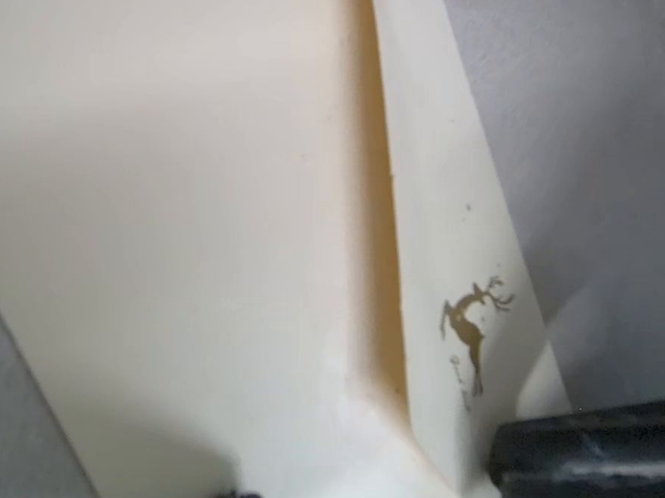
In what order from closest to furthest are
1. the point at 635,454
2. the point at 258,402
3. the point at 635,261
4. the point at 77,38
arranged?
1. the point at 77,38
2. the point at 258,402
3. the point at 635,454
4. the point at 635,261

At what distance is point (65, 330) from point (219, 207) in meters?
0.034

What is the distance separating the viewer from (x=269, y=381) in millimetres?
107

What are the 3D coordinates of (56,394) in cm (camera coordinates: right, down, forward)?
(-4.8, 2.4, 8.4)

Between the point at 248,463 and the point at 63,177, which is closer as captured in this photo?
the point at 63,177

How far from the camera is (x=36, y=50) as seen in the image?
0.074 meters

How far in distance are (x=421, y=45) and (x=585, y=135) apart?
62 mm

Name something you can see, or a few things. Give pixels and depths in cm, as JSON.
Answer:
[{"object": "small gold deer", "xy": [468, 329], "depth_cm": 13.5}]

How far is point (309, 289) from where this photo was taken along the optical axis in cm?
10.9

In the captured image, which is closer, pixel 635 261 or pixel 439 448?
pixel 439 448

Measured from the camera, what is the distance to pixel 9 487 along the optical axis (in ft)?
0.268

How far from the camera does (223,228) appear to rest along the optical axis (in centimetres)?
9.7

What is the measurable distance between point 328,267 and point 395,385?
0.032 m

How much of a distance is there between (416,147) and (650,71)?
95 millimetres

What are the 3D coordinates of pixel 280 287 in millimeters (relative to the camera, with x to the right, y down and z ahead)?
(-12, 7, 105)

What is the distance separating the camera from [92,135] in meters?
0.081

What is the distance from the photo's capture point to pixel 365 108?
112mm

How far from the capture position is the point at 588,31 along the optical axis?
0.152 metres
